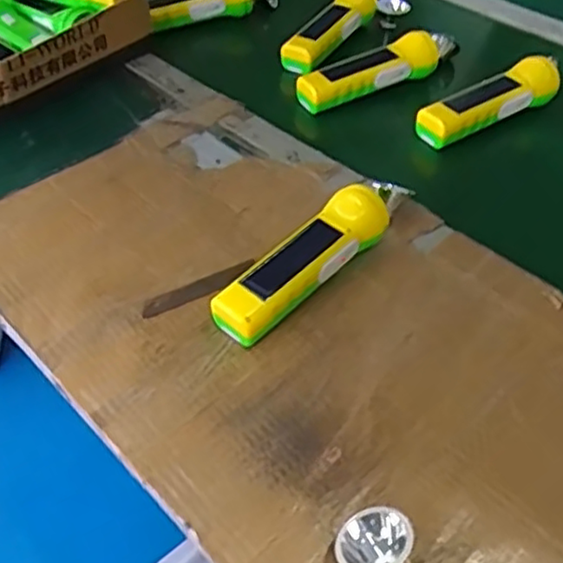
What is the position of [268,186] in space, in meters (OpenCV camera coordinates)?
(-0.012, -0.089, 0.628)

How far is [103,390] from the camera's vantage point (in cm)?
47.2

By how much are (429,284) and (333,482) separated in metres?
0.191

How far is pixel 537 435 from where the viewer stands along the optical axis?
1.497 feet

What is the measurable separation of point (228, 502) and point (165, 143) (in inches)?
15.33

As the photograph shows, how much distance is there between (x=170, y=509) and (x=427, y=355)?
213mm

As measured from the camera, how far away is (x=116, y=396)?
47.0 centimetres

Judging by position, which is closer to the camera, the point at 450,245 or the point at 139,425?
the point at 139,425

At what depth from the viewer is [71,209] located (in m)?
0.600

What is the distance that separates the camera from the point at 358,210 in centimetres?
54.4

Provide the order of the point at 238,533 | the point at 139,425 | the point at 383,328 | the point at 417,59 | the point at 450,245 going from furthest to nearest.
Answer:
1. the point at 417,59
2. the point at 450,245
3. the point at 383,328
4. the point at 139,425
5. the point at 238,533

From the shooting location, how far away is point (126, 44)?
777 mm

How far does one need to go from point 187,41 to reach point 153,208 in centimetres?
36.3

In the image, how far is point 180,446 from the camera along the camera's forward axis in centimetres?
44.3

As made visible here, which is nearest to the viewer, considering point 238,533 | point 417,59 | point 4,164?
point 238,533

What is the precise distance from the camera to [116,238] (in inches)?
22.95

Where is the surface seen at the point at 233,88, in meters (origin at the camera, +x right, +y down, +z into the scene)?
(-0.067, -0.273, 0.946)

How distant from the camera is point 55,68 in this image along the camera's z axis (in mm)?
719

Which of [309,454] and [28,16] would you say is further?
[28,16]

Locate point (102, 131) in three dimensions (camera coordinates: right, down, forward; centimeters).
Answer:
(-18.6, -15.6, 69.7)

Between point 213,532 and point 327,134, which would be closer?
point 213,532

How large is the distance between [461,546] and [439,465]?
53 mm

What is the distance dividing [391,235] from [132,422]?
10.65 inches
